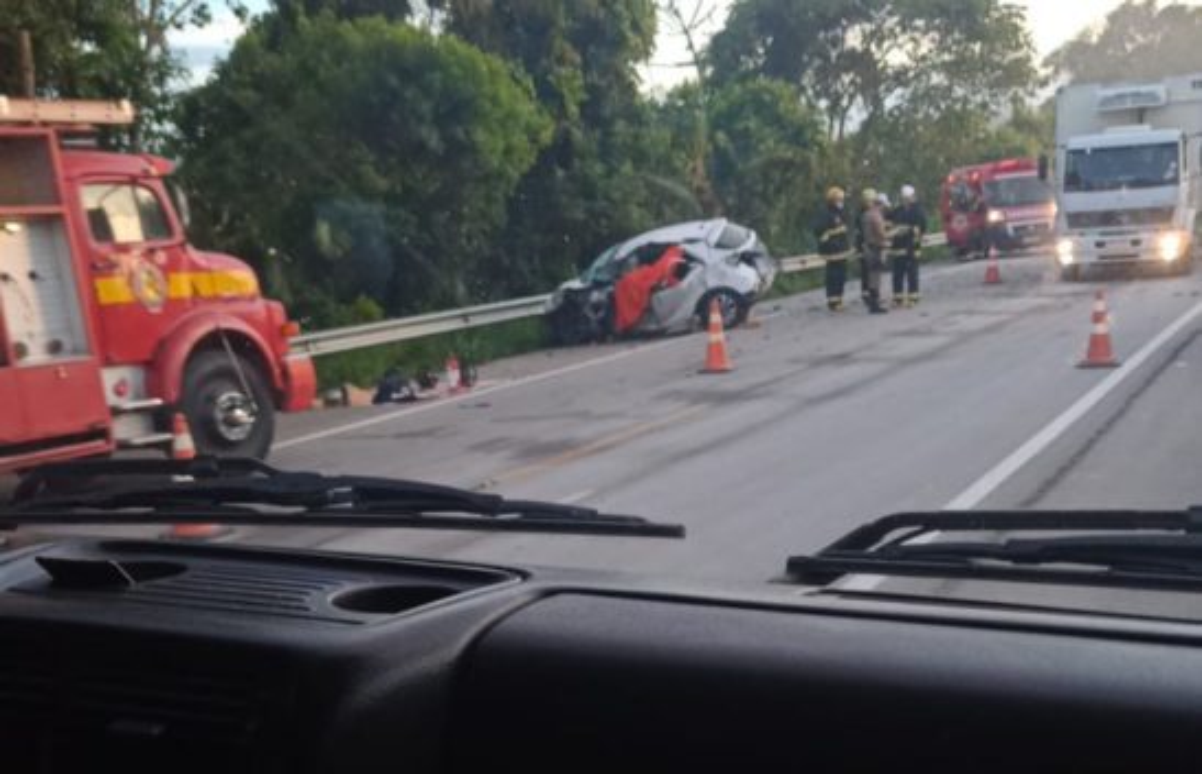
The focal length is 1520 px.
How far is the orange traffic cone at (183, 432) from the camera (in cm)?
1093.8
